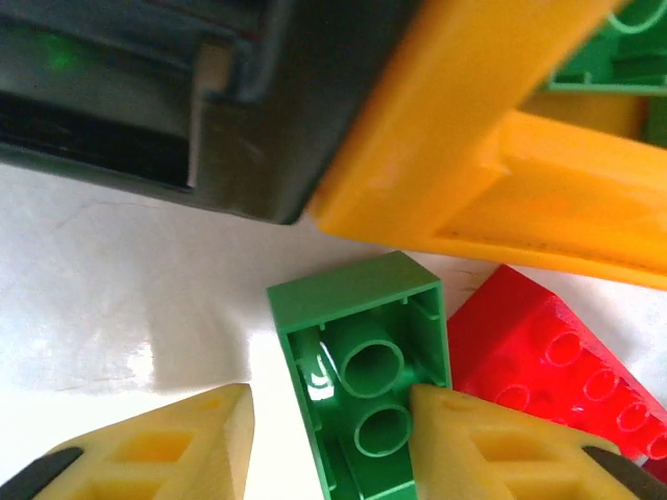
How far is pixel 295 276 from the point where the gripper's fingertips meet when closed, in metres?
0.031

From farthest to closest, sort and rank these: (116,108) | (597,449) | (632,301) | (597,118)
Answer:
(632,301)
(597,118)
(597,449)
(116,108)

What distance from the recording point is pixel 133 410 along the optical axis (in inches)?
3.83

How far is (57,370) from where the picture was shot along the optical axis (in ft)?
0.297

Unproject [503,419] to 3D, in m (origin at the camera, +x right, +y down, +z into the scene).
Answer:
(0.031, 0.030, 0.072)

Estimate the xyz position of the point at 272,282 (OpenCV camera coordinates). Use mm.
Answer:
(-13, 7, 94)

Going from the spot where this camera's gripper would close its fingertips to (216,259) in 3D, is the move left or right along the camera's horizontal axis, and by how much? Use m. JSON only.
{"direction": "left", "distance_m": 0.025}

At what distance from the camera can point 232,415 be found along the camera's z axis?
75 mm

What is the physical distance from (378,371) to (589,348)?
0.157 ft

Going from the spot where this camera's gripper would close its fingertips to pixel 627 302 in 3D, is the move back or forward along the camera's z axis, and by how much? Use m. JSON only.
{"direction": "forward", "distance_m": 0.024}

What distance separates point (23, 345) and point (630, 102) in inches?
5.57

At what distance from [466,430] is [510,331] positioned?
0.030 metres

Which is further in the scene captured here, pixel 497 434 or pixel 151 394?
pixel 151 394

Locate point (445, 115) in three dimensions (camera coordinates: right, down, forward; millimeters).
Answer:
(11, -12, 36)

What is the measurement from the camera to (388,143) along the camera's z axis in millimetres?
40

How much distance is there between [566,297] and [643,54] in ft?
0.203

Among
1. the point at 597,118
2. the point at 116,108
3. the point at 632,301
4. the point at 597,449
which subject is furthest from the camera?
the point at 632,301

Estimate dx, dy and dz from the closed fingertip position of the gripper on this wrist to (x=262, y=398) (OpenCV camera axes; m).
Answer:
(-0.017, 0.002, 0.010)

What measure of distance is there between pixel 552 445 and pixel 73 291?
94mm

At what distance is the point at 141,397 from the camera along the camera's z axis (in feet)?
0.317

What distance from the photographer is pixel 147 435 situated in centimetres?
6.9

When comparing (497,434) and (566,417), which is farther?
(566,417)

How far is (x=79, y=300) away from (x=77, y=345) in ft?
0.036

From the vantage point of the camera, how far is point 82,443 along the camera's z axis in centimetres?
6.4

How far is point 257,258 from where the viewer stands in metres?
0.091

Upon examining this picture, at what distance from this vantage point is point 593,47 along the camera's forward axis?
0.264 ft
